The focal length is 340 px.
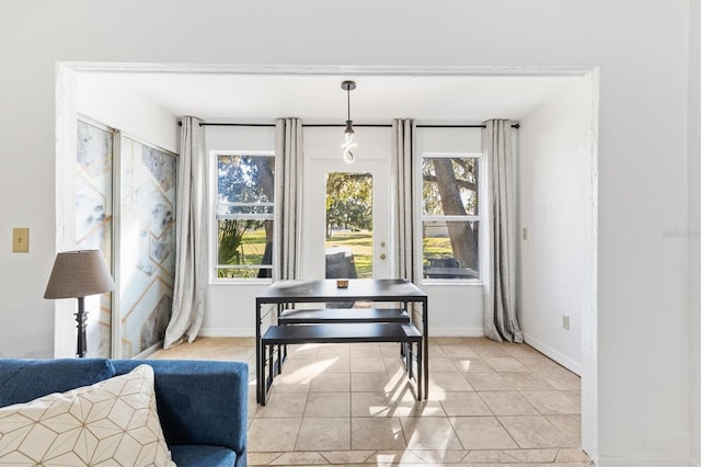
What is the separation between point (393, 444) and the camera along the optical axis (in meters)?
1.98

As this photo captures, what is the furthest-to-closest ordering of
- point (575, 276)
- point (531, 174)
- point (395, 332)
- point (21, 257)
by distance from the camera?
point (531, 174)
point (575, 276)
point (395, 332)
point (21, 257)

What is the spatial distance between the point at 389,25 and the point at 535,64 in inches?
31.1

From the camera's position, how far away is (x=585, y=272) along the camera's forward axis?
1871 millimetres

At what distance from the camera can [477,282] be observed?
4051 mm

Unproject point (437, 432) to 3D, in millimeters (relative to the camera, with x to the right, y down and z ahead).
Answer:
(531, 1213, 2102)

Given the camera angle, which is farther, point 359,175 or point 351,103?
point 359,175

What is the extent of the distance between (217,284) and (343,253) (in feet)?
4.90

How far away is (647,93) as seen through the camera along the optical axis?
1.81m

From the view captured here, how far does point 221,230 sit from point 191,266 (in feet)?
1.76

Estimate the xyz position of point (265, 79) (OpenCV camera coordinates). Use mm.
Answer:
(-706, -1280, 2865)

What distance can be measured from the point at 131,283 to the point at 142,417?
2369mm

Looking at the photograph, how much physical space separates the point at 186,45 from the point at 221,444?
74.1 inches

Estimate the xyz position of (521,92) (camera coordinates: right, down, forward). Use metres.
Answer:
(1.57, -1.29, 3.15)

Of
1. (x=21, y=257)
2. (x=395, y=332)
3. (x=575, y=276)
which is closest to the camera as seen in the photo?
(x=21, y=257)

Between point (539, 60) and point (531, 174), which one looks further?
point (531, 174)

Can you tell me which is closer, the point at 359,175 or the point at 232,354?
the point at 232,354

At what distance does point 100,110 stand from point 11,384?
2153mm

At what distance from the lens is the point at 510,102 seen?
3385 millimetres

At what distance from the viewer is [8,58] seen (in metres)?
1.77

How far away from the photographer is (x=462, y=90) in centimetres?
309

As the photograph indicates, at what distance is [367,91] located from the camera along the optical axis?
3.10 m

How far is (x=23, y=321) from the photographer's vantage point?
1762mm
